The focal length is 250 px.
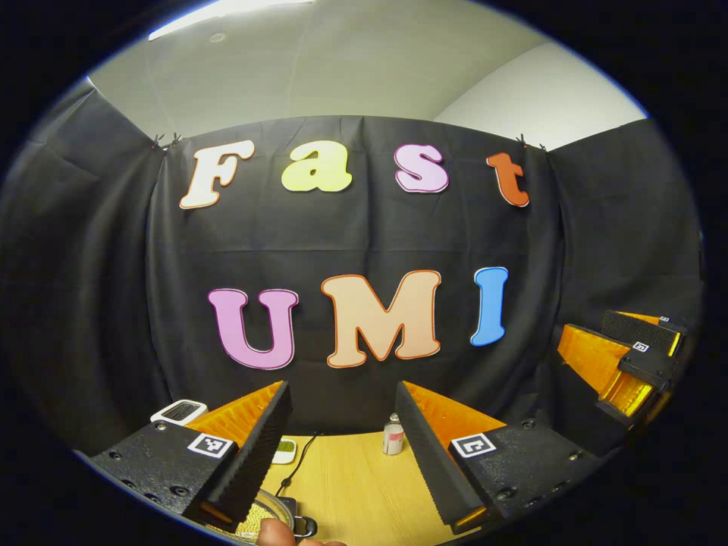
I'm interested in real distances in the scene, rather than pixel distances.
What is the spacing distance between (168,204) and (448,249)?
38.57 inches

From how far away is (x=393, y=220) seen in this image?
0.695 m

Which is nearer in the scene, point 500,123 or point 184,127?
point 500,123

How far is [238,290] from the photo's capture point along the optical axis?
0.662m

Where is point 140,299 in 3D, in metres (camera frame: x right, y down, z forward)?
(-0.796, 0.108, 0.592)

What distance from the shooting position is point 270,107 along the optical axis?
4.866 feet

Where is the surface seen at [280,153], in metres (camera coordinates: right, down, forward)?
(-0.263, -0.442, 0.666)

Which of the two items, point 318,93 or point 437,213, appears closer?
point 437,213

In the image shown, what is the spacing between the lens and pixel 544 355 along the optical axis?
612 mm

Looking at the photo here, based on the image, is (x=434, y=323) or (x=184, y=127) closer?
(x=434, y=323)

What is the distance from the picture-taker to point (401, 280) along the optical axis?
69.6 cm

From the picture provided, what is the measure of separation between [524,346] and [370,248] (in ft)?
2.045

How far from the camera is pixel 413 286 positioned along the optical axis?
0.694 metres

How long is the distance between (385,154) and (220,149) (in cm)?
58.2

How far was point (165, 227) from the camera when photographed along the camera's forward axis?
2.072 feet

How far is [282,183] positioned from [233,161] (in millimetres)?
224

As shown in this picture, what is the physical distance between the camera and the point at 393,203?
2.274 ft
